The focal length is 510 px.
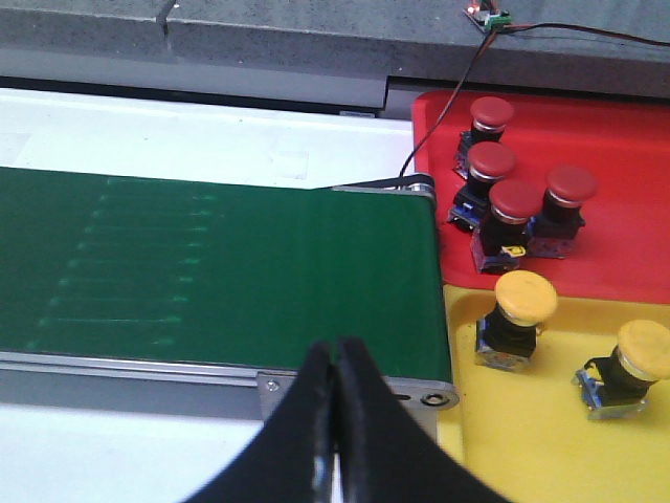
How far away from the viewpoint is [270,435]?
0.250 feet

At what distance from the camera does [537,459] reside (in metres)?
0.333

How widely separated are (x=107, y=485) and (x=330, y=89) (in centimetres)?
41.3

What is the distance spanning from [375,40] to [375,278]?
0.265 meters

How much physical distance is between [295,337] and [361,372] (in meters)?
0.214

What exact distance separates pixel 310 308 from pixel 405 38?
0.993 feet

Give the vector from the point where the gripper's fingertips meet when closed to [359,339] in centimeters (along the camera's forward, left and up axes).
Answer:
(18.9, -1.4, -2.7)

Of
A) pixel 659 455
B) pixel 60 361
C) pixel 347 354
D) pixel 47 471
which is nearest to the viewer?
pixel 347 354

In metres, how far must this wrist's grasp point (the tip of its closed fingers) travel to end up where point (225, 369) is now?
0.190

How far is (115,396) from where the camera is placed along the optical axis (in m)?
0.338

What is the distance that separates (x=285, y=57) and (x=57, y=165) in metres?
0.243

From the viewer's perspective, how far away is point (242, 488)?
6.3 centimetres

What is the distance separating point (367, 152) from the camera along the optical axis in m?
0.530

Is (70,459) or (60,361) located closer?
(60,361)

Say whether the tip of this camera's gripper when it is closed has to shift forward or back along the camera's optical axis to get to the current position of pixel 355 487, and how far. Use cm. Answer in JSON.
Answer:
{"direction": "back", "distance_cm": 5.1}

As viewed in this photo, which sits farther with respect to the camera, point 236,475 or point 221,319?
point 221,319

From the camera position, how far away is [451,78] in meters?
0.516

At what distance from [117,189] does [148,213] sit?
0.114 ft

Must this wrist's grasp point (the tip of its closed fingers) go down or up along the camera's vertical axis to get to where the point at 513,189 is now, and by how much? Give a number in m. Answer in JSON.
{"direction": "up", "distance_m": 0.069}

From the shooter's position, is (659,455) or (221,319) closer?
(221,319)

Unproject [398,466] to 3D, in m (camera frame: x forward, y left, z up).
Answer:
(0.067, -0.009, -0.029)

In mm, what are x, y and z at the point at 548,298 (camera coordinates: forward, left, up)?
(322, -134, -36)

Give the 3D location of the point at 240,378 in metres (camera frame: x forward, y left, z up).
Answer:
(0.295, 0.052, -0.079)

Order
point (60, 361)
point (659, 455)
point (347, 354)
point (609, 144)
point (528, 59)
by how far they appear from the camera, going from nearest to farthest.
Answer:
point (347, 354) → point (60, 361) → point (659, 455) → point (528, 59) → point (609, 144)

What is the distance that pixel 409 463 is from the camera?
6.8 centimetres

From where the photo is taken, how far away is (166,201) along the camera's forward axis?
37.1 cm

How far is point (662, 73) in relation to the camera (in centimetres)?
49.1
